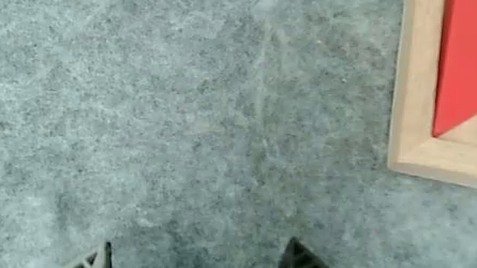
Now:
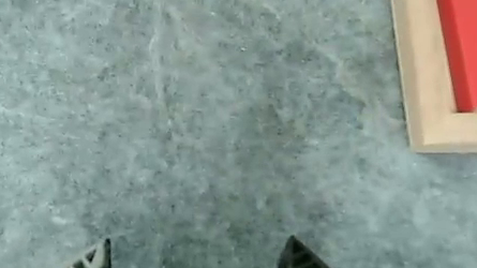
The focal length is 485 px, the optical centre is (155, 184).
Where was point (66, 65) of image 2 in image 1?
[168, 73]
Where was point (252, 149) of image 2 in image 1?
[344, 180]
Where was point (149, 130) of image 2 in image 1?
[244, 147]
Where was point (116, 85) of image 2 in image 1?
[215, 99]
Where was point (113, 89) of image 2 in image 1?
[211, 102]
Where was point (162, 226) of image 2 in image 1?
[245, 243]
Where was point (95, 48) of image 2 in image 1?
[198, 61]
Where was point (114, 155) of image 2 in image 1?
[205, 167]
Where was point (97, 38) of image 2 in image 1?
[200, 50]
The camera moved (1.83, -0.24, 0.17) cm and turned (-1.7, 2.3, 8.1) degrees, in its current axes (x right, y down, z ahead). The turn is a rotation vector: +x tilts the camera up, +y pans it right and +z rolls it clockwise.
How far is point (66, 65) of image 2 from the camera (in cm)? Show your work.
Match in image 1: (168, 73)
Lens distortion: small
Corrected for the turn = (168, 73) rotated by (1.7, -2.3, -8.1) degrees = (132, 58)
Shift in x = 132 − 66 = 66 px
Pixels from centre = 132 − 155 = -23 px
Depth = (focal length × move right − pixels from centre × move ahead) ÷ shift = (485 × 1.83 − (-23) × 0.17) ÷ 66 = (887.55 − (-3.91)) ÷ 66 = 891.46 ÷ 66 = 13.5 cm
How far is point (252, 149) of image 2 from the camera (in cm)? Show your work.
Match in image 1: (344, 180)
Lens distortion: small
Corrected for the turn = (344, 180) rotated by (1.7, -2.3, -8.1) degrees = (319, 141)
Shift in x = 319 − 252 = 67 px
Pixels from centre = 319 − 155 = 164 px
Depth = (focal length × move right − pixels from centre × move ahead) ÷ shift = (485 × 1.83 − 164 × 0.17) ÷ 67 = (887.55 − 27.88) ÷ 67 = 859.67 ÷ 67 = 12.8 cm
